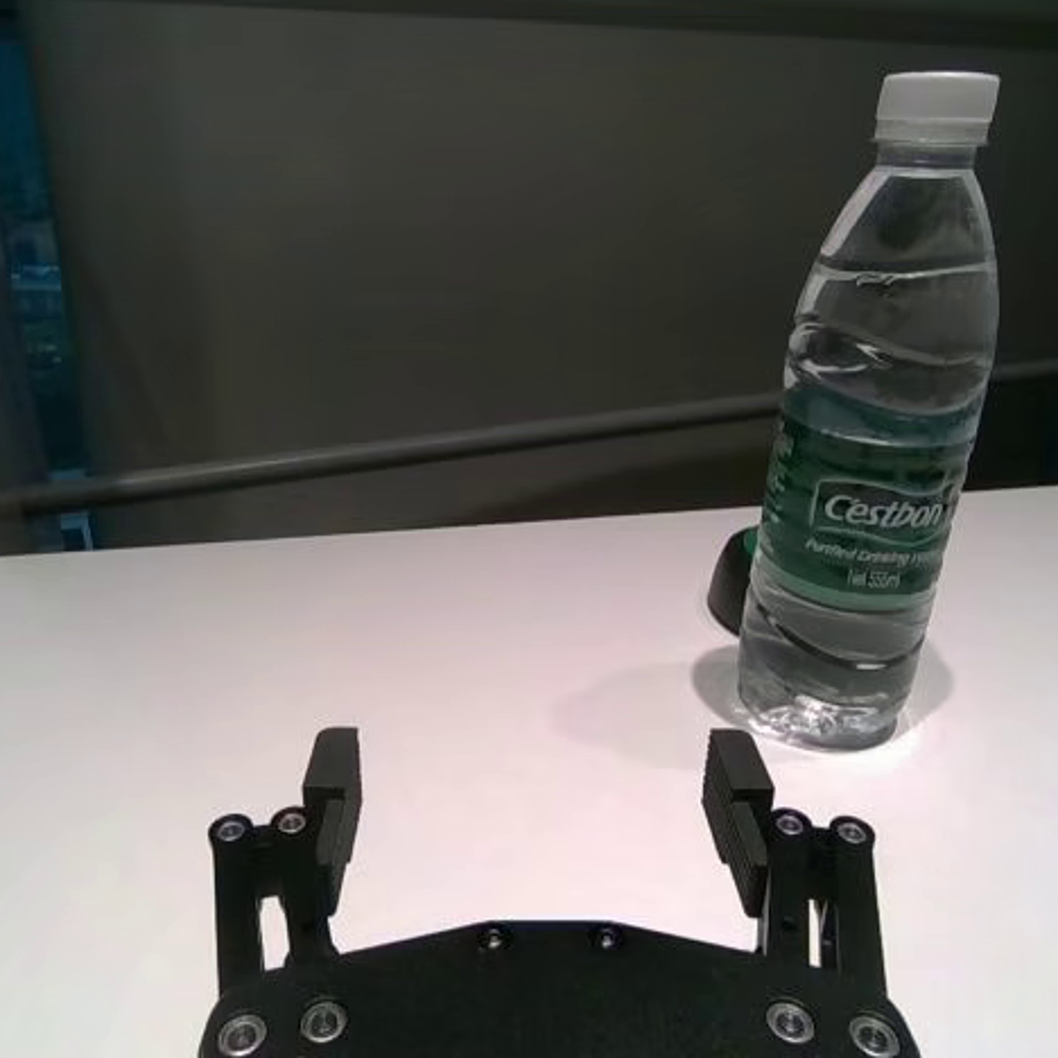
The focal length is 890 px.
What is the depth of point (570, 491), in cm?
104.7
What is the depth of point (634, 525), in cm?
51.8
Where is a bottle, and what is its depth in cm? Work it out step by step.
Location: (889, 356)
Endpoints: (807, 745), (949, 73)
Span in pixels = √((949 − 807)² + (745 − 73)²) = 687 px
Actual span ≈ 22.8 cm
Depth = focal length × actual span ÷ span in pixels = 890 × 22.8 ÷ 687 = 29.5 cm
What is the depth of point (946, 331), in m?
0.260
